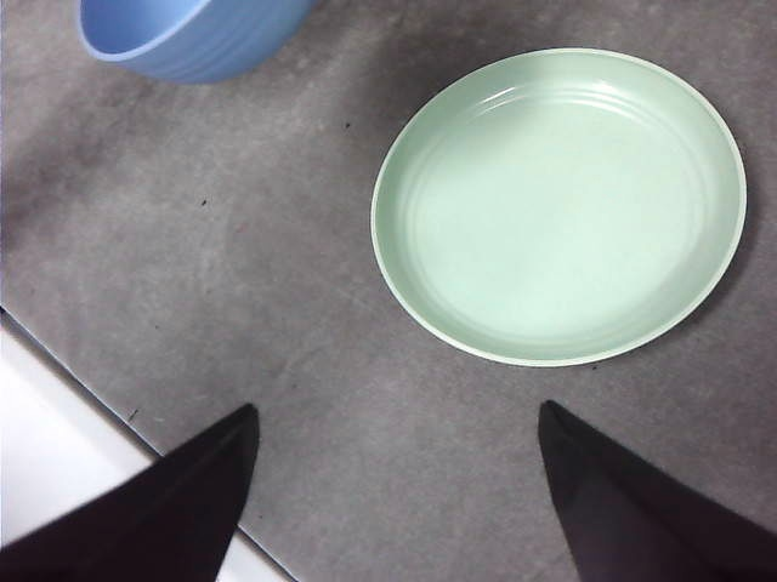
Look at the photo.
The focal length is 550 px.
Robot hand: nearer to the bowl near 182,36 or to the white strip near 74,485? Answer: Closest is the bowl.
What's the left-right separation from the fingertips to the plate near 559,206 in centimeters? Answer: Roughly 9.5cm to the right.
Is the gripper going to be short of the plate near 559,206 even after moving 40cm in the direction it points? Answer: Nope.
